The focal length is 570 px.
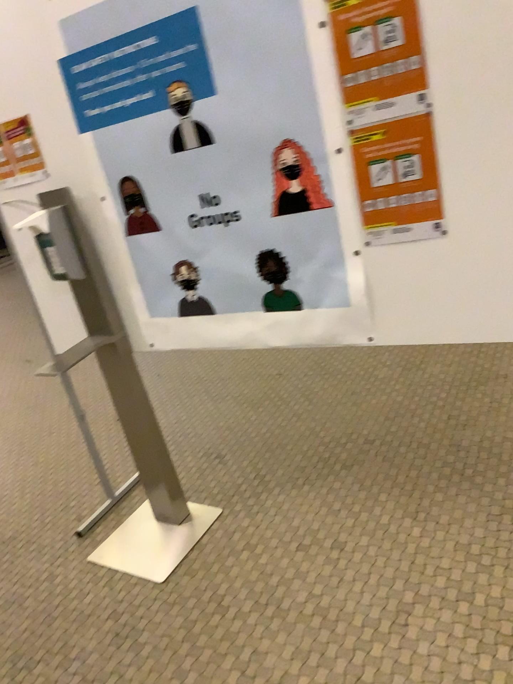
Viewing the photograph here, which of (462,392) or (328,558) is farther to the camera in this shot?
(462,392)

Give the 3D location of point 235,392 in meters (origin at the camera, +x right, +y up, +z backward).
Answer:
(-0.12, -0.34, -3.33)

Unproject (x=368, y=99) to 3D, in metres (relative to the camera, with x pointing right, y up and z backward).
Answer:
(0.27, 0.56, -1.35)

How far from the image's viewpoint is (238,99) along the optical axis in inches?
58.7

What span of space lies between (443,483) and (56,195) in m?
1.73

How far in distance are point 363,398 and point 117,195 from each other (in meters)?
1.67

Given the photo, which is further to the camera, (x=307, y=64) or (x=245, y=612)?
(x=245, y=612)

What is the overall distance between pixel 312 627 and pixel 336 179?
1.29 m

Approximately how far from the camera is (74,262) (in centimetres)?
191

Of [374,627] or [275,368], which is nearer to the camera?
[374,627]

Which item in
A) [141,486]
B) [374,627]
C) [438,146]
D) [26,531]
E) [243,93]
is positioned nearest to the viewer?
[438,146]

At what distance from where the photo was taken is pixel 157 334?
194 centimetres

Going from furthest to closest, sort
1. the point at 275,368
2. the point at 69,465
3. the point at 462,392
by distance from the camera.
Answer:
the point at 275,368 → the point at 69,465 → the point at 462,392

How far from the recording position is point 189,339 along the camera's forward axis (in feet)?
6.21

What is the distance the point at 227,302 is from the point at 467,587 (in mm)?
1114

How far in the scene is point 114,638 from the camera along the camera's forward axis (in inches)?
71.4

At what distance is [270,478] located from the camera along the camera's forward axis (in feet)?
8.00

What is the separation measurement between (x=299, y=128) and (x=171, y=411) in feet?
7.10

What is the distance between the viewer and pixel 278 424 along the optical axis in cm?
286

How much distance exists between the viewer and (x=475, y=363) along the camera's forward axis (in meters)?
2.87

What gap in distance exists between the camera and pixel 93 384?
13.0 ft

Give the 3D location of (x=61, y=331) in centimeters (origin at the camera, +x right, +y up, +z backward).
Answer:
(-74, 1, -217)

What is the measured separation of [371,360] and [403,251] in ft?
6.19
